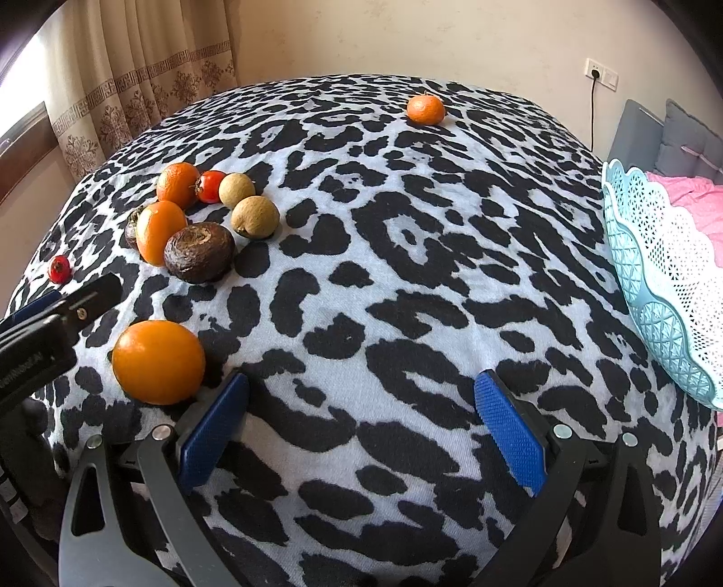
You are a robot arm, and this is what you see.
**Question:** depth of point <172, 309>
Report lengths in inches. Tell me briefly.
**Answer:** The depth of point <172, 309> is 5.2 inches.

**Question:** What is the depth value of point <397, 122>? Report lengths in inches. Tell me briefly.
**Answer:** The depth of point <397, 122> is 9.4 inches.

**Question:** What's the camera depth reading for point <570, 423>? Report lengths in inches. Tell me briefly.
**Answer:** The z-distance from the camera to point <570, 423> is 3.6 inches.

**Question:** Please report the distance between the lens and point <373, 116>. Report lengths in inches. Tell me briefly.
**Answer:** Relative to the camera, point <373, 116> sits at a depth of 9.9 inches.

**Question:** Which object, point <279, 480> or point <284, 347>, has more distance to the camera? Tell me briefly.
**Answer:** Of point <279, 480> and point <284, 347>, the one with the larger depth is point <284, 347>.

